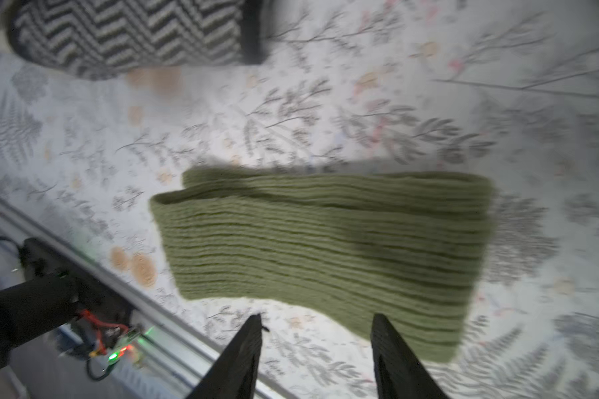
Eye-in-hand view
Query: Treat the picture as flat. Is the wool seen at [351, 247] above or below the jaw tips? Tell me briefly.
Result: The wool seen at [351, 247] appears above the jaw tips in the picture.
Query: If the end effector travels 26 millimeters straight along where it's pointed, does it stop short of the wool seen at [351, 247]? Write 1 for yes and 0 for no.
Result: 1
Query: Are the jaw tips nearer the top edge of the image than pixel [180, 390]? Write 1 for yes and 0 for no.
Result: 1.
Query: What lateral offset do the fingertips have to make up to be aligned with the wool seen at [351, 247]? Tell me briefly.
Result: Just about 23 millimeters to the right.
